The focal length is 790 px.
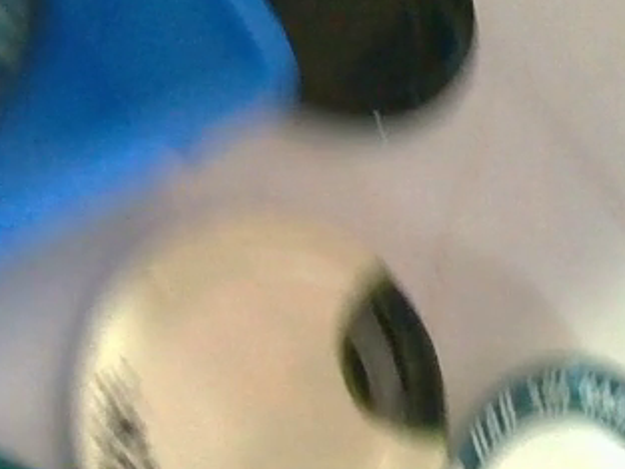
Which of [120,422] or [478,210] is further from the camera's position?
[478,210]

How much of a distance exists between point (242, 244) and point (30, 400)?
0.316ft

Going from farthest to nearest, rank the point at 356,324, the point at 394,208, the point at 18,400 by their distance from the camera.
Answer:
1. the point at 394,208
2. the point at 356,324
3. the point at 18,400

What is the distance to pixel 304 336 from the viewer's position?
1.057 ft

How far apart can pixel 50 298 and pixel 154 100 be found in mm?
83

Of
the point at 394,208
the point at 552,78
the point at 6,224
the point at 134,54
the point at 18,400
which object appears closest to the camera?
the point at 6,224

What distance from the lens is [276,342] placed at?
31.6cm

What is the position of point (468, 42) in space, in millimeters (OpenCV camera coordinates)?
(78, -96, 394)

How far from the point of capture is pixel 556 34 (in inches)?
17.85

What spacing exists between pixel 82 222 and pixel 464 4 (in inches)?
8.85

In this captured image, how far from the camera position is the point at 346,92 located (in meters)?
0.35

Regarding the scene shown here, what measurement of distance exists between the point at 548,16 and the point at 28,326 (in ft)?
1.10

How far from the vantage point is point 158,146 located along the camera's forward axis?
0.21 metres

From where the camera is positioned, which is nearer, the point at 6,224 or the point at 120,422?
the point at 6,224

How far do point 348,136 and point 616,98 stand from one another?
194 millimetres

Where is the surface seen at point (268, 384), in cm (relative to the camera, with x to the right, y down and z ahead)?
(-1.7, 5.9, 31.0)

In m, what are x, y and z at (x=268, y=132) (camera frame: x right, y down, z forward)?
(-0.019, -0.045, 0.346)

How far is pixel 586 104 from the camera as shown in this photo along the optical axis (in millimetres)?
448

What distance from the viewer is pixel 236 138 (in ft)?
1.11

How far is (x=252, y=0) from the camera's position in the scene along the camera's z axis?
243 millimetres

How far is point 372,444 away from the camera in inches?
12.62

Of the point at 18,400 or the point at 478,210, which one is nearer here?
the point at 18,400
